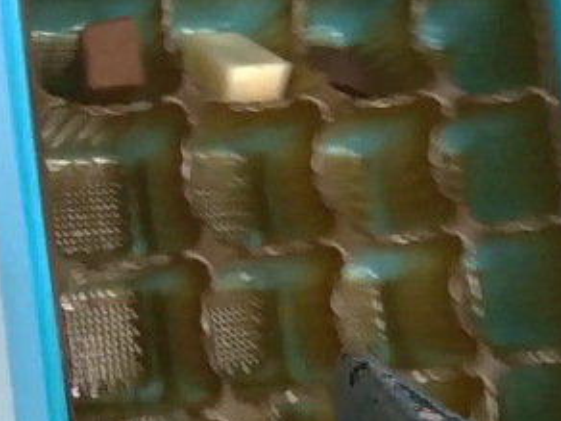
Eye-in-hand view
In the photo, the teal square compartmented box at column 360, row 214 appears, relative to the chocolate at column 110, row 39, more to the right.
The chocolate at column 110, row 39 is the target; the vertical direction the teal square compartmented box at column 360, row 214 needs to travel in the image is up.
